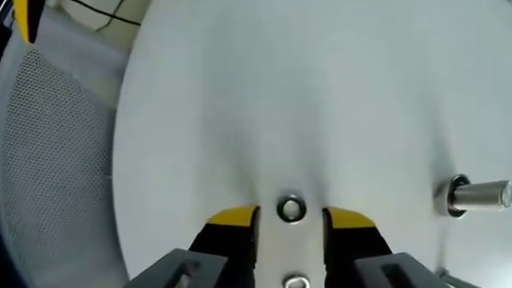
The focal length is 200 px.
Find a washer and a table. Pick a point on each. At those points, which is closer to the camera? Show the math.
Washer: at (291, 209), depth ~ 11.8 cm
Table: at (257, 32), depth ~ 15.9 cm
Compare the depths: 11.8 < 15.9
Answer: washer
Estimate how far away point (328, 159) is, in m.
0.127
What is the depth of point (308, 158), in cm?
12.7
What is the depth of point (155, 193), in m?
0.121
